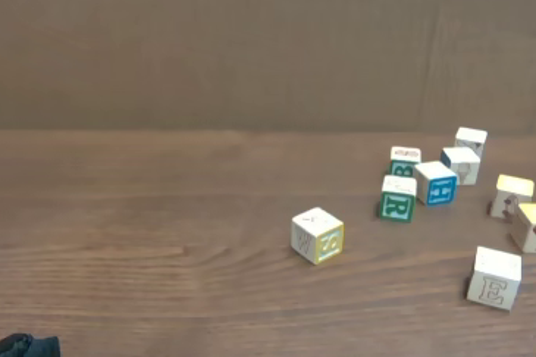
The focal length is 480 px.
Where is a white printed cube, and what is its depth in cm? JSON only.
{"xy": [314, 226], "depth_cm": 38.0}
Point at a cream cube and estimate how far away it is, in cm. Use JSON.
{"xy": [514, 187], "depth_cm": 43.2}
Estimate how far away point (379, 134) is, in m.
0.612
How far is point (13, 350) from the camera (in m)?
0.086
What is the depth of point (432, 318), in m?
0.334
